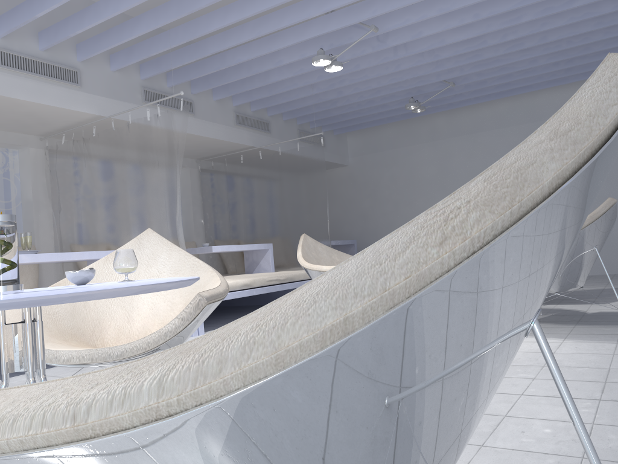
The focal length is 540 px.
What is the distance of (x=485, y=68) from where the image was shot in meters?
5.92

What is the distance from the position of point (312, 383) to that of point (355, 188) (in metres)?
8.59

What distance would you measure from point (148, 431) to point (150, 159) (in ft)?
14.8

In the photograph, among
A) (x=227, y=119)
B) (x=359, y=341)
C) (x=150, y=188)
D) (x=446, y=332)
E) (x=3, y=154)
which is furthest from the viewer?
(x=227, y=119)

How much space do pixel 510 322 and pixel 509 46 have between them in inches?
222

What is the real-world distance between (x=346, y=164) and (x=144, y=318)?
6835mm

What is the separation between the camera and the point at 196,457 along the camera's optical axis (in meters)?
0.38

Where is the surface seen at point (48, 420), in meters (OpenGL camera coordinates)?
(-0.18, -0.13, -0.37)

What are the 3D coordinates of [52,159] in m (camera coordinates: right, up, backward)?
(-2.57, 0.72, -5.37)

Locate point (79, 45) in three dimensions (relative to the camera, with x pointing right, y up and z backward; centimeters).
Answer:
(-202, 165, -473)

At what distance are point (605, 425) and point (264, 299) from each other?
5269 mm

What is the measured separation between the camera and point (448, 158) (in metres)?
8.03

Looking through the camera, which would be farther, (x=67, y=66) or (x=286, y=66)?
(x=286, y=66)

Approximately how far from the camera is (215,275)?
2267 millimetres

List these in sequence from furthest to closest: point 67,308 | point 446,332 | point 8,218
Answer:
point 67,308, point 8,218, point 446,332

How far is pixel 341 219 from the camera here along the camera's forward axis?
29.6ft

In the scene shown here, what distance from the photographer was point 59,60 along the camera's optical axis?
4608mm

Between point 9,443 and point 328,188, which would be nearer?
point 9,443

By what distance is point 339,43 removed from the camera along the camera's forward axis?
4915 mm

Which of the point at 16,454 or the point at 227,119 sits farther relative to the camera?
the point at 227,119

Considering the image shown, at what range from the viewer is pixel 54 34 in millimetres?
4340

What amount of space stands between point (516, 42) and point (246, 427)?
585 centimetres

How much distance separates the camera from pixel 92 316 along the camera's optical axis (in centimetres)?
231
